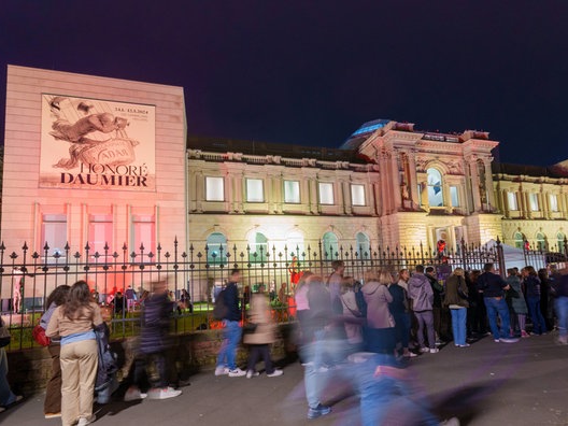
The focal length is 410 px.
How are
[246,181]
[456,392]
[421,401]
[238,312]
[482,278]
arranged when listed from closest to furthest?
[421,401] → [456,392] → [238,312] → [482,278] → [246,181]

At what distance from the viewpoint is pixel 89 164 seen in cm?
1954

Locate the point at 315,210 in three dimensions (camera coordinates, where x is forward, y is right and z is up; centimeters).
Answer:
(3256, 257, 21)

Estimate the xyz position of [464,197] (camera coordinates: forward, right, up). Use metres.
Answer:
(34.75, 15.75, 1.36)

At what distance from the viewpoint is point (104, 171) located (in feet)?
64.4

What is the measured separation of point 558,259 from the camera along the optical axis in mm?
16669

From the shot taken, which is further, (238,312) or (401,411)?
(238,312)

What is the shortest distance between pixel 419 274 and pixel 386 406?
5.48m

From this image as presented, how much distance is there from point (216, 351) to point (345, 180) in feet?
87.9

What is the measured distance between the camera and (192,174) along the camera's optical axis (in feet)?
98.7

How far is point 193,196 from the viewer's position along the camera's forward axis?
1172 inches

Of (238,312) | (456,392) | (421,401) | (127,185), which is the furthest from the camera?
(127,185)

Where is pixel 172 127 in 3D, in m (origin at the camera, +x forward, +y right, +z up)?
(21.08, -5.49, 4.26)

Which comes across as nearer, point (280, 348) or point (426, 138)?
point (280, 348)

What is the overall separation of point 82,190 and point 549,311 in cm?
1898

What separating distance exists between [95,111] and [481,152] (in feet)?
98.8

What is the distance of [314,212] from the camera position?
106 feet

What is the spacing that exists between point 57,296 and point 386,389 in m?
4.61

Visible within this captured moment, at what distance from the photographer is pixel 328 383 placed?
6.80 m

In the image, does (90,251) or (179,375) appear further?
(90,251)

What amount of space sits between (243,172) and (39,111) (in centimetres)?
1432

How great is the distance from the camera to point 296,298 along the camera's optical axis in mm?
7311

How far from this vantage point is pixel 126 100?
2058 cm
